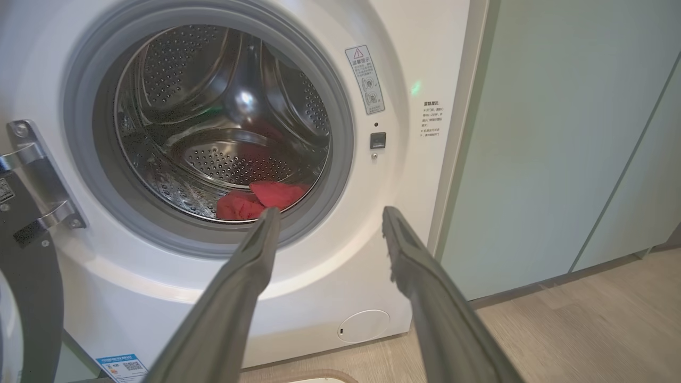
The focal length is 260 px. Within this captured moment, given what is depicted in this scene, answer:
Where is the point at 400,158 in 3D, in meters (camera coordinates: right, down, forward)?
(0.085, -0.036, 0.361)

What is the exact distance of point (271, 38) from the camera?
0.873ft

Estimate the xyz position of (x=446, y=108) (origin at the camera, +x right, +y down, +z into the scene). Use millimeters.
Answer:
(137, -98, 331)

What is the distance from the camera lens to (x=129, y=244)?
348mm

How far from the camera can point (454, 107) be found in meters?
0.346

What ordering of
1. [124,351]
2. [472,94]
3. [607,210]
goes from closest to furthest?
[472,94] < [124,351] < [607,210]

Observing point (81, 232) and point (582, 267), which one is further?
point (582, 267)

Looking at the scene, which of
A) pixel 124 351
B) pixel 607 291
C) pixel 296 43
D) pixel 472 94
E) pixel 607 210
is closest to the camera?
pixel 296 43

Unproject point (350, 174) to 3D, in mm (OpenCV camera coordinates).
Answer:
(16, -14, 375)

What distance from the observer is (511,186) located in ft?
1.449

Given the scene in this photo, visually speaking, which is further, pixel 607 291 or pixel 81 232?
pixel 607 291

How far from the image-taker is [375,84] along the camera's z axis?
12.41 inches

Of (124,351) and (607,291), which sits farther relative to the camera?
(607,291)

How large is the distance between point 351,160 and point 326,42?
0.147 meters

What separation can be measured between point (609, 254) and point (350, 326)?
0.726m

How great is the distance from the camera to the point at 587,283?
2.367 ft

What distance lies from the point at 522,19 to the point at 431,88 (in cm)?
14.2

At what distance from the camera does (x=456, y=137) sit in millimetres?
370

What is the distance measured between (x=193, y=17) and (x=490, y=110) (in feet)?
1.223

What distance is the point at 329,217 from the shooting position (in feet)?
1.323

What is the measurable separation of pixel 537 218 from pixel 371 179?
1.223 feet

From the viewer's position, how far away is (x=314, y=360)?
55.7 cm
